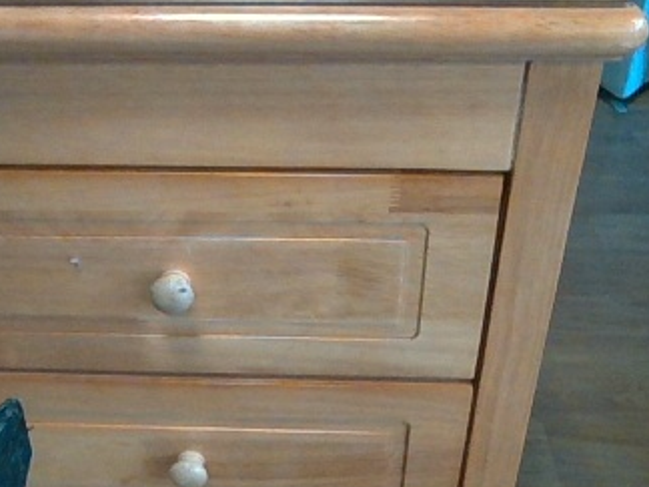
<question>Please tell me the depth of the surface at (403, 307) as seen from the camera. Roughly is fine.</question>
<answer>0.48 m</answer>
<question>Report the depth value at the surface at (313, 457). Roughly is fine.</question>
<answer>0.55 m</answer>
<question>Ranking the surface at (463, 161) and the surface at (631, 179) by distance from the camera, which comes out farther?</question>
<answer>The surface at (631, 179)</answer>
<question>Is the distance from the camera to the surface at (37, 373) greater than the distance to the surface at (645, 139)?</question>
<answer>Nope</answer>
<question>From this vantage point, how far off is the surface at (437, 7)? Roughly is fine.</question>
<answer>0.38 m</answer>
